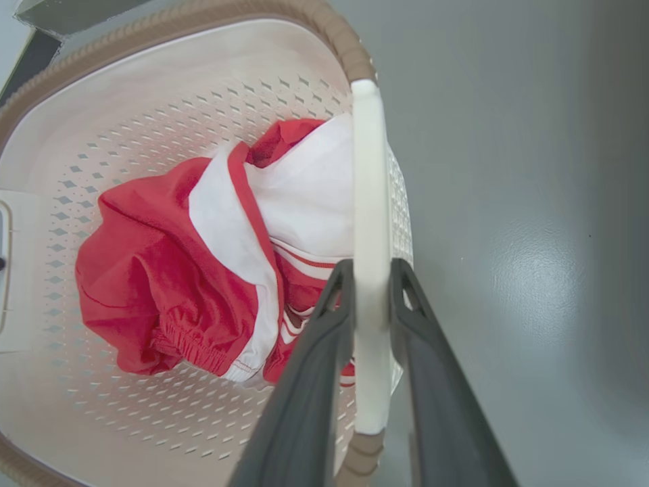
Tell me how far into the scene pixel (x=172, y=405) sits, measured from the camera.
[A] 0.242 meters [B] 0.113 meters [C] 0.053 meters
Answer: [A]
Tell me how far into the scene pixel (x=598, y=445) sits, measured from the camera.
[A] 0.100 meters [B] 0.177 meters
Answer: [B]
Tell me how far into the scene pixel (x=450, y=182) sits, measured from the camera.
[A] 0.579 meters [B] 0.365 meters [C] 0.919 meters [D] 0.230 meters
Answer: [D]
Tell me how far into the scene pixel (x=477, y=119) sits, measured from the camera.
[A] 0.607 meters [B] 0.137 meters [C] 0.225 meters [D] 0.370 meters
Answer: [C]
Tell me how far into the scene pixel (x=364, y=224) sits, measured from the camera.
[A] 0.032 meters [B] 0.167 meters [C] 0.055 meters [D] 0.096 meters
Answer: [D]
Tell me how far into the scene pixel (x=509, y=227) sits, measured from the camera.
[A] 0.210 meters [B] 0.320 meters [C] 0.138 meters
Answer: [A]
